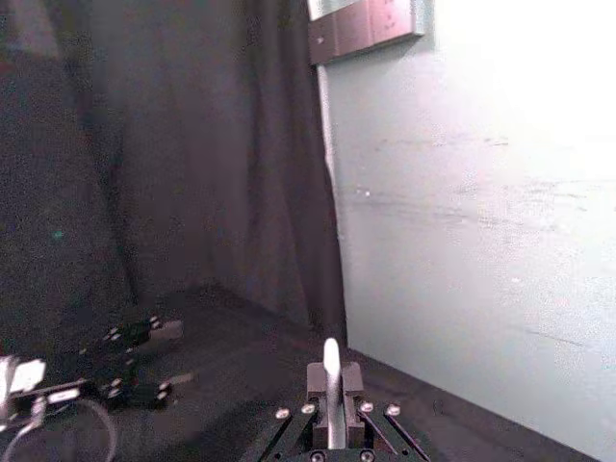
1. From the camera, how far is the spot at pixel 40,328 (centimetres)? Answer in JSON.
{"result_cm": 73.1}
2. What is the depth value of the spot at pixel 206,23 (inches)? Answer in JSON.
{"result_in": 30.4}
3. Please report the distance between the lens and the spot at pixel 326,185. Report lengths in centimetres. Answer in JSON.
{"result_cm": 90.4}
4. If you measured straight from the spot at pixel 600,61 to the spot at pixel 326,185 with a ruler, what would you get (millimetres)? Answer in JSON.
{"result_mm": 541}
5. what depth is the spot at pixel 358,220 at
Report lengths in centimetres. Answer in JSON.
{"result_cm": 90.6}
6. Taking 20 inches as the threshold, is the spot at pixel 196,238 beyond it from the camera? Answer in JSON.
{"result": true}
